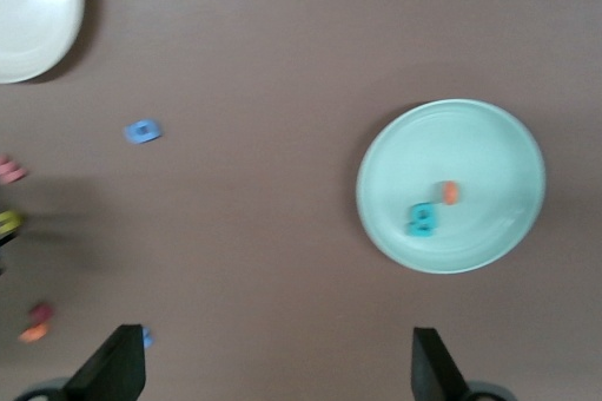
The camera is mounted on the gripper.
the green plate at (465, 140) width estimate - 19.9 centimetres
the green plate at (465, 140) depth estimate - 49.7 centimetres
